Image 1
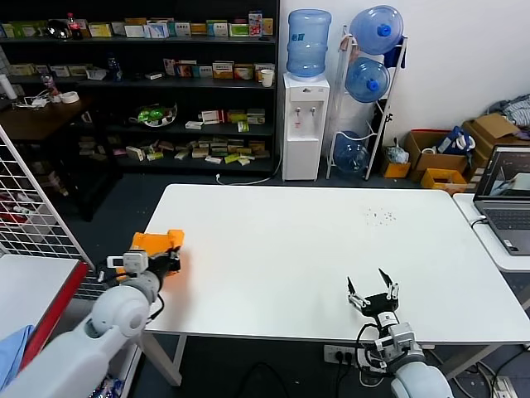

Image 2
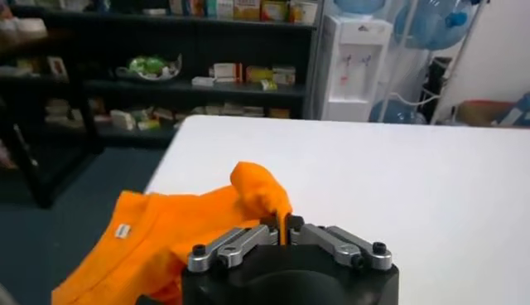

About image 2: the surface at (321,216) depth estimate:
0.39 m
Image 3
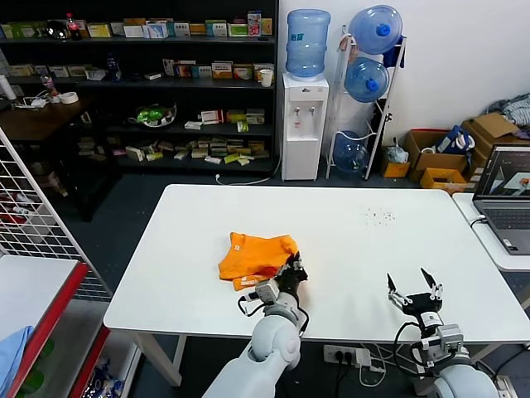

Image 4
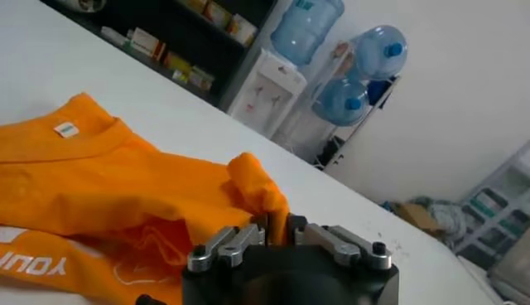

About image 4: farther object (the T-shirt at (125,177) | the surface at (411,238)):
the surface at (411,238)
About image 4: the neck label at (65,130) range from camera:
0.27 m
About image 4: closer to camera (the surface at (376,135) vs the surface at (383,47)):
the surface at (383,47)
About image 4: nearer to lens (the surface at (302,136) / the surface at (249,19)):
the surface at (249,19)
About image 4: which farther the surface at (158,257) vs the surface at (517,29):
the surface at (517,29)
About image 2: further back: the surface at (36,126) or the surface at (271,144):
the surface at (36,126)
